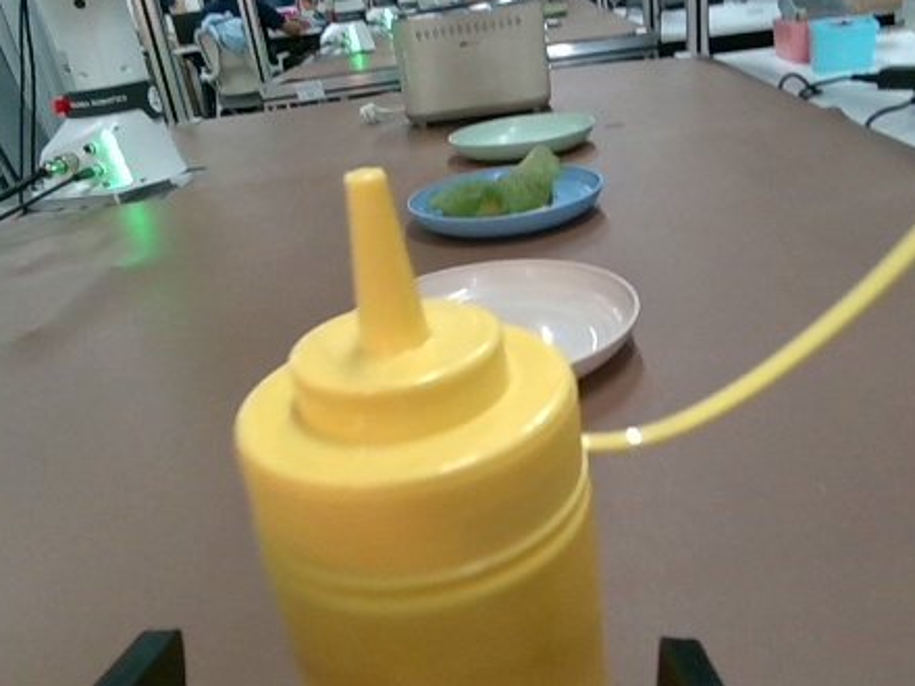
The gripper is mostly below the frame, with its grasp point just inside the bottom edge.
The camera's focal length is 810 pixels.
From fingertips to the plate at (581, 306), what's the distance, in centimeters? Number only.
41.5

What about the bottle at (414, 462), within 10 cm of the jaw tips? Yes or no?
yes

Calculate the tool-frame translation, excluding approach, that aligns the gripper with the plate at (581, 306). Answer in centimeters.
right 8.4 and up 5.1

